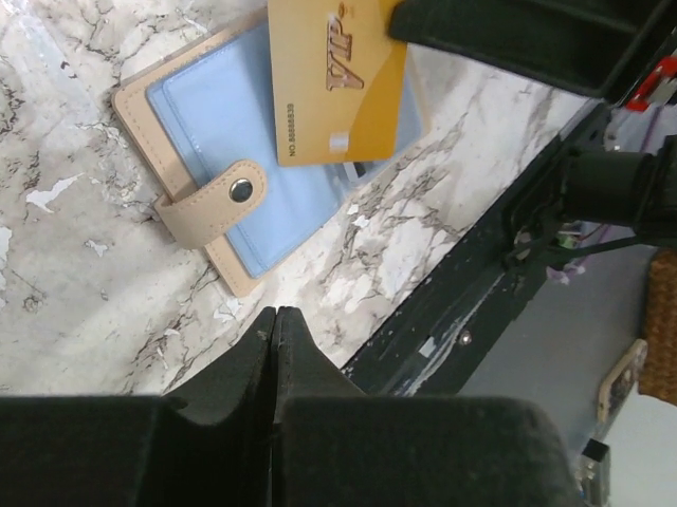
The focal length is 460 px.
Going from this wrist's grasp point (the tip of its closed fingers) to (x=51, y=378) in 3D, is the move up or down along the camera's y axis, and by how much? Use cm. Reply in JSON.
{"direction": "down", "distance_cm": 2.7}

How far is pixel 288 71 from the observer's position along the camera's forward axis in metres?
0.184

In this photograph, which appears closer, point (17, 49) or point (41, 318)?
point (17, 49)

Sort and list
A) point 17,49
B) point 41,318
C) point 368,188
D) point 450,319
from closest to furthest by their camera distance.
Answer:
point 17,49, point 41,318, point 368,188, point 450,319

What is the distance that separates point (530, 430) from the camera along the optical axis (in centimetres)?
3.4

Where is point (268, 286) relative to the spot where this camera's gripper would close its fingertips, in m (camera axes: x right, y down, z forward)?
(-0.016, -0.004, 0.083)

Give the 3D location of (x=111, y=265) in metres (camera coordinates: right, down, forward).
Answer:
(-0.089, 0.005, 0.173)

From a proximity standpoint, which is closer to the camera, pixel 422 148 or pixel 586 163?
pixel 422 148

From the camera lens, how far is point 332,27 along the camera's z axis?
0.175 meters

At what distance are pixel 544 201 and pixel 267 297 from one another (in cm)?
28.5

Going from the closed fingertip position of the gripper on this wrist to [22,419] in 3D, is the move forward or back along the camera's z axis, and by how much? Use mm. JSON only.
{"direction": "back", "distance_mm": 117}

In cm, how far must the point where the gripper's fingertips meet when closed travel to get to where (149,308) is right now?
7.2

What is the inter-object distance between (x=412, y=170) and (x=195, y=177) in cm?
15.2

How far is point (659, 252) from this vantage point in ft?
2.366

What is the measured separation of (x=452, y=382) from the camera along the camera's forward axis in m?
0.383

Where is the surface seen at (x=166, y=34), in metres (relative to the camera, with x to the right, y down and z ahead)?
(-0.065, -0.084, 0.170)

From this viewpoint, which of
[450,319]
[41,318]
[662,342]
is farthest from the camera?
[662,342]

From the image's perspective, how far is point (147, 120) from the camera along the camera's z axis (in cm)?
16.5

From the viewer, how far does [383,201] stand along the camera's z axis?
277 mm

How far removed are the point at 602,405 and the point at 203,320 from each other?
0.687 meters

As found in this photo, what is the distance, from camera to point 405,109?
254mm

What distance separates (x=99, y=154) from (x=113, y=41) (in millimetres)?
40

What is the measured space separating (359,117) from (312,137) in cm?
2.2

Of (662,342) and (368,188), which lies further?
(662,342)

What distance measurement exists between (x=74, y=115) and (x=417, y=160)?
0.198 meters

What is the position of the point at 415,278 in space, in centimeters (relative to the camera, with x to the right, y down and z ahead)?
(5.2, 1.7, 31.8)

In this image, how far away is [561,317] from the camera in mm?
518
